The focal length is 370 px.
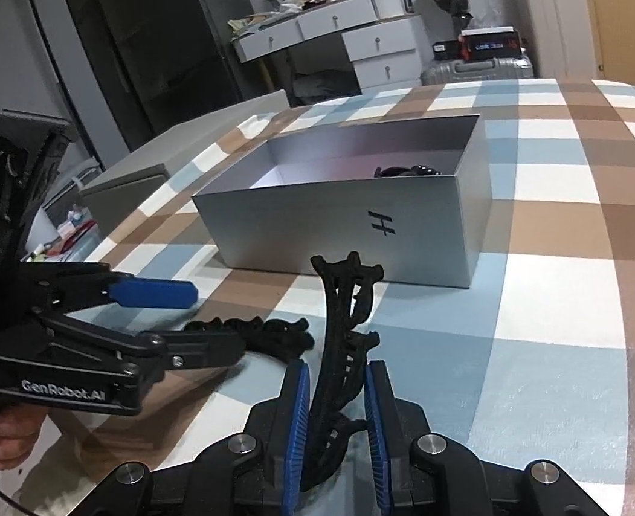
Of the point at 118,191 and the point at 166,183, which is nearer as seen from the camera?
the point at 166,183

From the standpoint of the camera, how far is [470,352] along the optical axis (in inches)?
5.90

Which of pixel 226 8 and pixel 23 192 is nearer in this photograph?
pixel 23 192

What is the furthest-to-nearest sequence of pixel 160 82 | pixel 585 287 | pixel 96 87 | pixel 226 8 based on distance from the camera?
pixel 96 87
pixel 160 82
pixel 226 8
pixel 585 287

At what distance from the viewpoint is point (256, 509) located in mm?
62

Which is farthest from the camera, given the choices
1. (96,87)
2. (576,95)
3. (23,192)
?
(96,87)

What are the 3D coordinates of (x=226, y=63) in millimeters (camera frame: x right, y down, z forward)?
(-521, -1094, 1848)

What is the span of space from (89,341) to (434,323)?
0.515 feet

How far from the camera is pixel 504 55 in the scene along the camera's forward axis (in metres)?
1.153

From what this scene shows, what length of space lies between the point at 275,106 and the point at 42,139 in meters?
0.687

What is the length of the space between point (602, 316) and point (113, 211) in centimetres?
82.2

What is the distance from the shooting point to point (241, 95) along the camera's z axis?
1.971m

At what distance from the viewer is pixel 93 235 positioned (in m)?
0.870

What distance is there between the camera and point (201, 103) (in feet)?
6.863

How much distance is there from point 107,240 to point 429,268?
1.384ft

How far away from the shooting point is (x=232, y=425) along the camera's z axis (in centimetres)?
15.9

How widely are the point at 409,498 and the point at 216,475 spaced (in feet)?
0.132

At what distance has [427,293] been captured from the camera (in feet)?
0.621

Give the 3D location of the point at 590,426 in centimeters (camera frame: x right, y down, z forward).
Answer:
(10.0, 6.1, 9.9)

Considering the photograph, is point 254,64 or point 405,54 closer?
point 405,54

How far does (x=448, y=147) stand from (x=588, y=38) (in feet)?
5.149

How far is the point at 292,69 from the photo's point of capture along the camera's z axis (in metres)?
2.122

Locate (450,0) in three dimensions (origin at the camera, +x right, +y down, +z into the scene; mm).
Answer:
(630, -1285, 1433)
